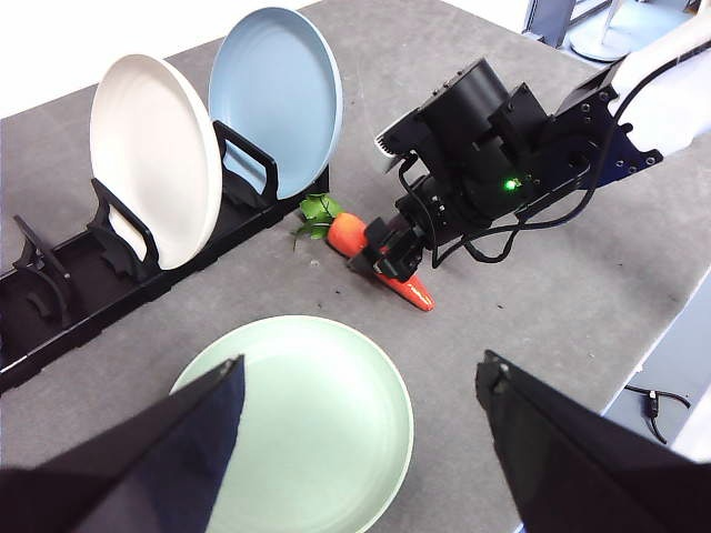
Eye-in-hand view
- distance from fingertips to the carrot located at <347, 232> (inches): 15.4
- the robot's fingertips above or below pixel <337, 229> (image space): below
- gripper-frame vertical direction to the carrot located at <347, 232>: down
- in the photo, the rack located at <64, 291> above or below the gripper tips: above
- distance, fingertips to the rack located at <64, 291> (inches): 17.0
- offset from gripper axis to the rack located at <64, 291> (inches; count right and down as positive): (-10.8, 4.4)
